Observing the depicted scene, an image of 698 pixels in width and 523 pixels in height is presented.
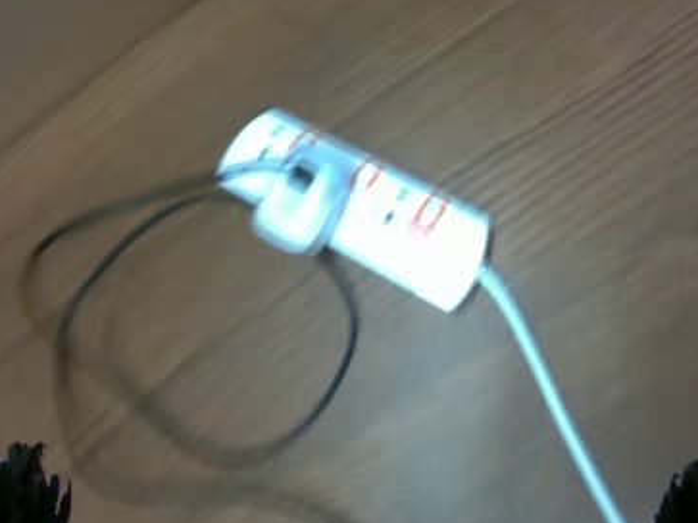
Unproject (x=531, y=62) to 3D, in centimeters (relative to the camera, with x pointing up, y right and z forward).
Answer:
(14.3, 13.2, 44.3)

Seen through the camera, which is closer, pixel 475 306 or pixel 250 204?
pixel 475 306

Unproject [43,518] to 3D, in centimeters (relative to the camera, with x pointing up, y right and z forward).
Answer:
(-3.7, -4.4, 9.1)

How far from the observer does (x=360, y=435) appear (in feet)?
1.46

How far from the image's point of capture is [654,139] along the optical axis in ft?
1.35

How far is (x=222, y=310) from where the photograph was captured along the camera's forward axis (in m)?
0.49

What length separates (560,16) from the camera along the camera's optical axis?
1.447 ft

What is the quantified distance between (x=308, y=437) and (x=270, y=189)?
0.18 m

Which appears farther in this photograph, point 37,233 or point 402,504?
point 37,233

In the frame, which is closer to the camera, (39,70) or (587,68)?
(587,68)

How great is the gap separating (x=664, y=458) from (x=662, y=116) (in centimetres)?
22.6

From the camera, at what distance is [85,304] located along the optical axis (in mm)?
522

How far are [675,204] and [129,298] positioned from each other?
0.41 metres

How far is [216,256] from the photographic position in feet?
1.62

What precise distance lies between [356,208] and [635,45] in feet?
0.74

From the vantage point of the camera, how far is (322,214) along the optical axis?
0.42 meters

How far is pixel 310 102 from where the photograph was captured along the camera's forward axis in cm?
48.8
